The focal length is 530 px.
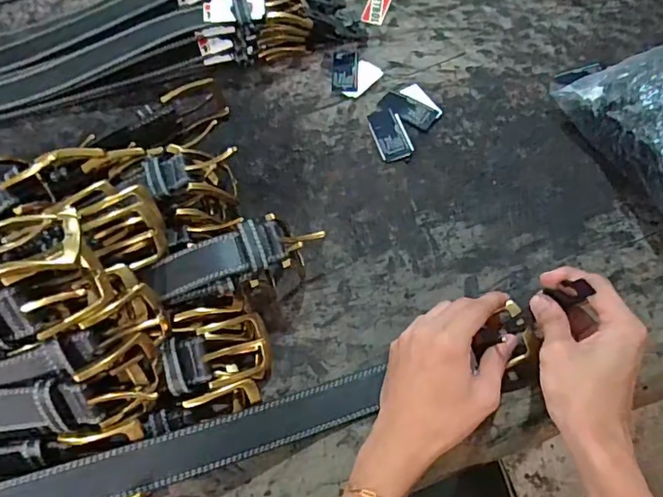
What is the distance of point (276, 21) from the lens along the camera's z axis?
54.7 cm

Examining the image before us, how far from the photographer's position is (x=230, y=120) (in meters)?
0.54

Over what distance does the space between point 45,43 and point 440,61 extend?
0.42 m

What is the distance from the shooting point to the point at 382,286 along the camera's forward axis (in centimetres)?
46.0

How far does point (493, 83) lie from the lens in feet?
1.81

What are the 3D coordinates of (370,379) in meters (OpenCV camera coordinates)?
(0.032, 0.104, 0.417)

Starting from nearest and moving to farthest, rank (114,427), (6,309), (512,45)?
1. (6,309)
2. (114,427)
3. (512,45)

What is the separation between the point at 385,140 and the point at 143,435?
0.34 m

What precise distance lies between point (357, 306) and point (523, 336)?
0.14 meters

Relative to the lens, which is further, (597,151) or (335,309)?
(597,151)

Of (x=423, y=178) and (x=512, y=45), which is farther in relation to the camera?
(x=512, y=45)

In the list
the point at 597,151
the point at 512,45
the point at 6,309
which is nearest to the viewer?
the point at 6,309

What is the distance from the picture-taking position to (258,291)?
1.497 feet

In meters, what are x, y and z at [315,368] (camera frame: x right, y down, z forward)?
(-0.013, 0.098, 0.433)

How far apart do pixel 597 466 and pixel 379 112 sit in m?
0.37

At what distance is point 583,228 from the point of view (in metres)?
0.47

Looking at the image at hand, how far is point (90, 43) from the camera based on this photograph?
559 millimetres

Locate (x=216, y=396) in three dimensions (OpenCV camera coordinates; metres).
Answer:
(-0.086, 0.112, 0.401)

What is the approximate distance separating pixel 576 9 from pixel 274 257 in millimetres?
469

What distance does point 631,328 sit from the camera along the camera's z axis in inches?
13.23

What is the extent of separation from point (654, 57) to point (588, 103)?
0.07m

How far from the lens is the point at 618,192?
0.49m

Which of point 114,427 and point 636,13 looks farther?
point 636,13
